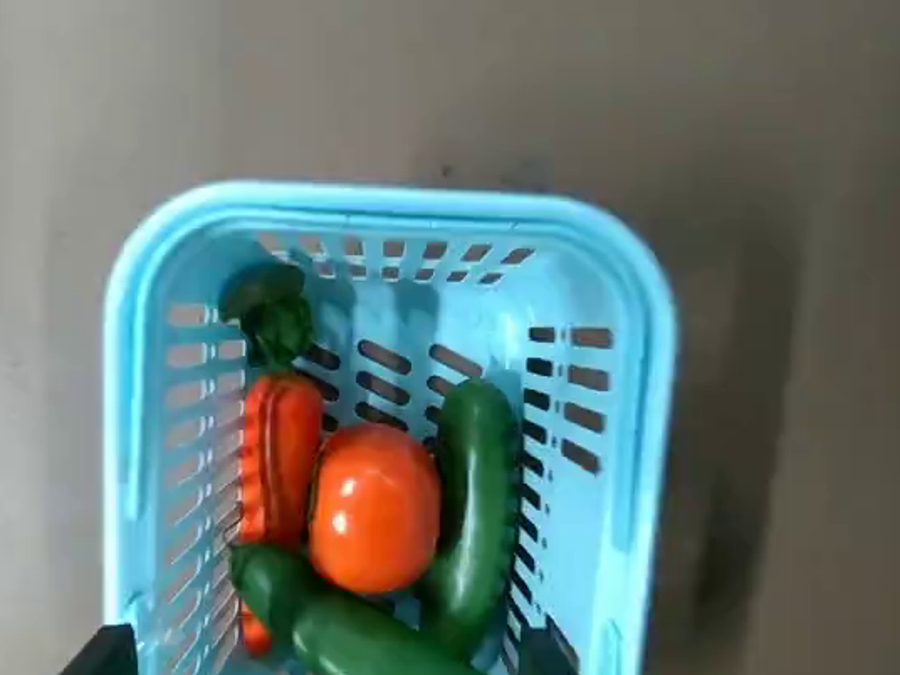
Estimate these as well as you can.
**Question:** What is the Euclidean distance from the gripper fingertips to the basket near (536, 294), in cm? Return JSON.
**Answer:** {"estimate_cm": 20}

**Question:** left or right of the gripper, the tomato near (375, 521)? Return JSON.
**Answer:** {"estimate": "right"}

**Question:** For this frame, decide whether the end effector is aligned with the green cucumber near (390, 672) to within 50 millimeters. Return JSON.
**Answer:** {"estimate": false}

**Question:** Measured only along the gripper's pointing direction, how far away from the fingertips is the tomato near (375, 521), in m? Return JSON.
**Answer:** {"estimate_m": 0.16}

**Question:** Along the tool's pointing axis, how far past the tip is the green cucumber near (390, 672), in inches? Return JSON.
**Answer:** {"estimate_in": 6}

